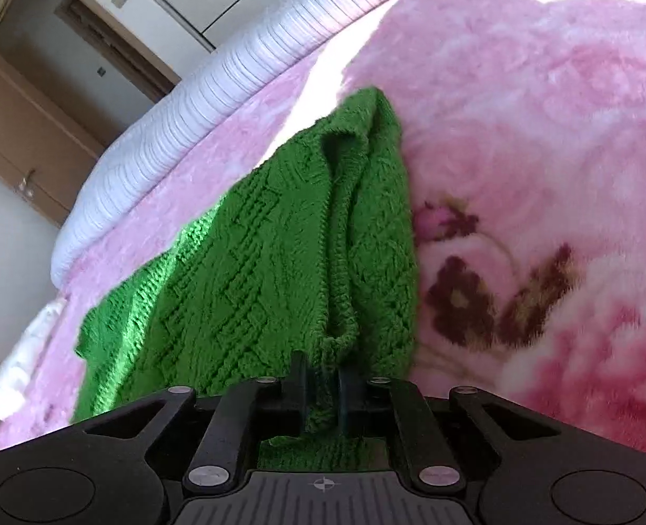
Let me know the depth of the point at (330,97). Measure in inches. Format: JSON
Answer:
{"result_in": 20.5}
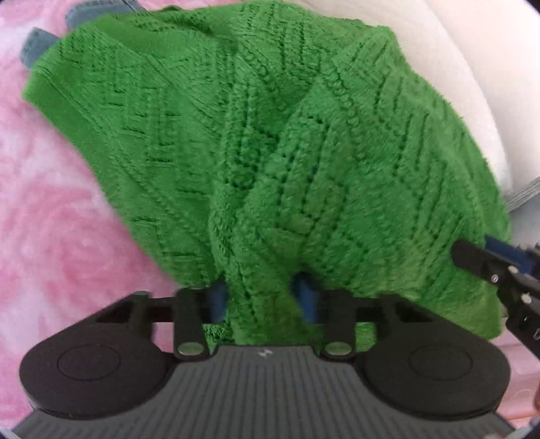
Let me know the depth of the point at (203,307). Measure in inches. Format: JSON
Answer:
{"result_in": 3.6}
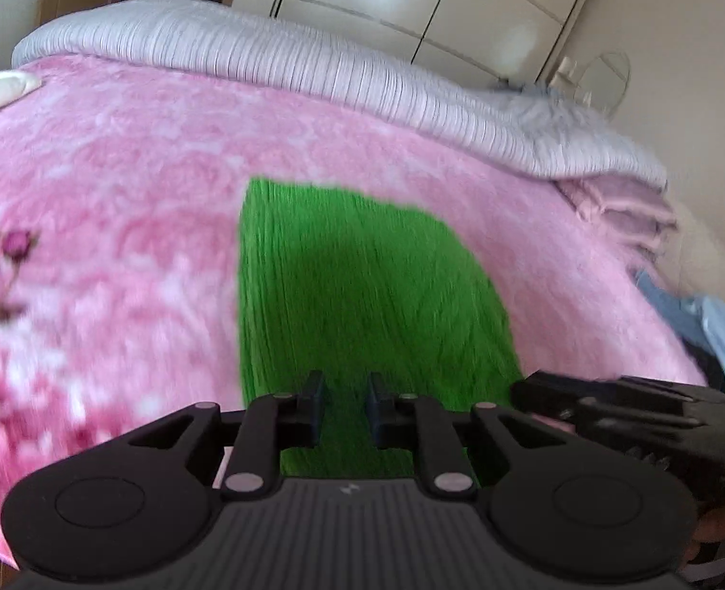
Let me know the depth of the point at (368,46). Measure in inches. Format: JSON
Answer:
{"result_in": 69.4}
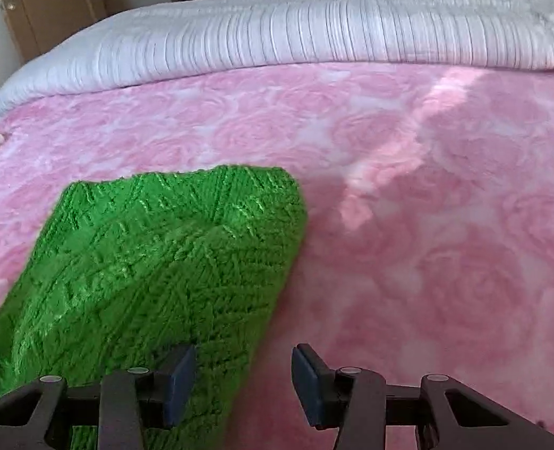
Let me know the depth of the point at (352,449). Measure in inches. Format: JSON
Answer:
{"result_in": 2.4}
